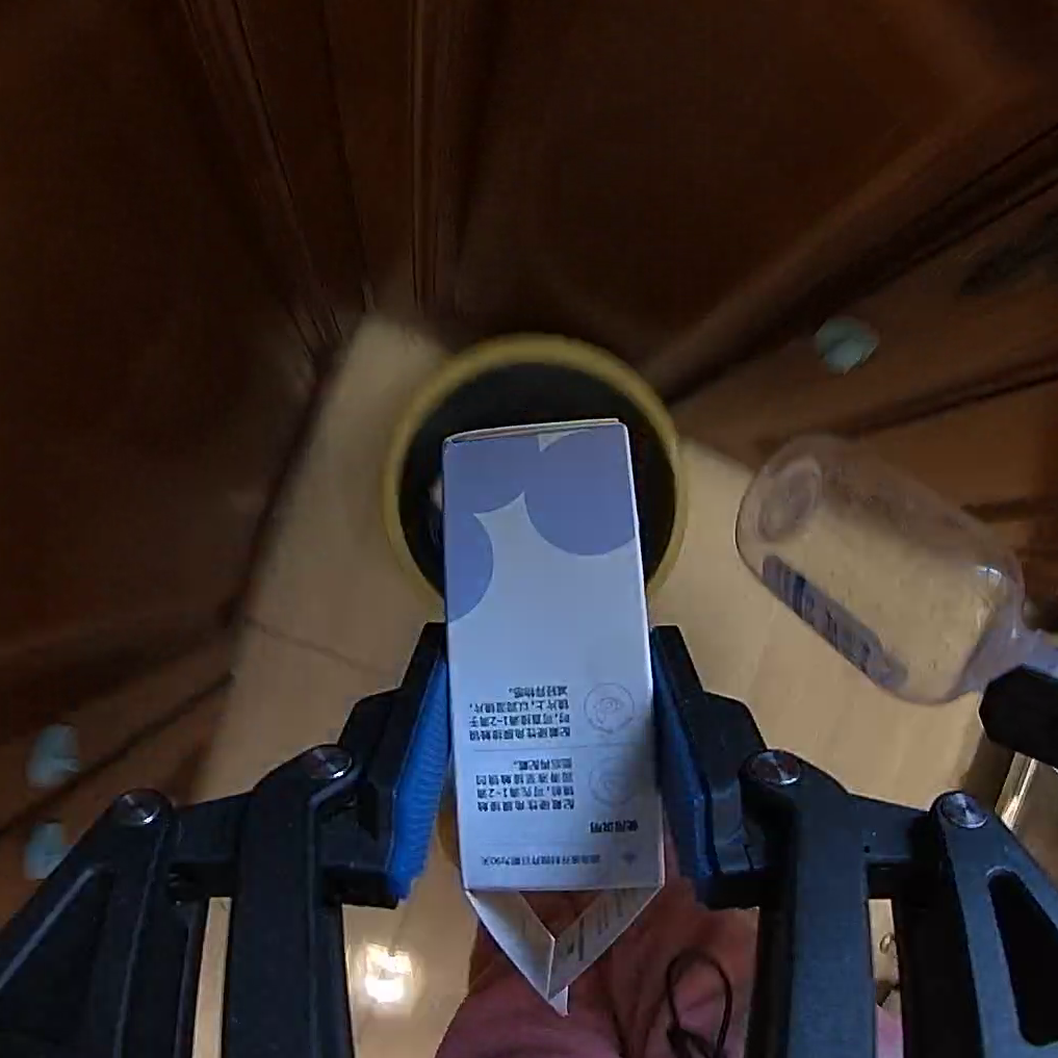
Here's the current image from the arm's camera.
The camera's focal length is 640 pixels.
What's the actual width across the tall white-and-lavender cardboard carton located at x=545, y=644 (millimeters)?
34 millimeters
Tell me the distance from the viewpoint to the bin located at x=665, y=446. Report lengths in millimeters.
525 millimeters
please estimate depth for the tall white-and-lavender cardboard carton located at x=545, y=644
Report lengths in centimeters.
10.7 centimeters
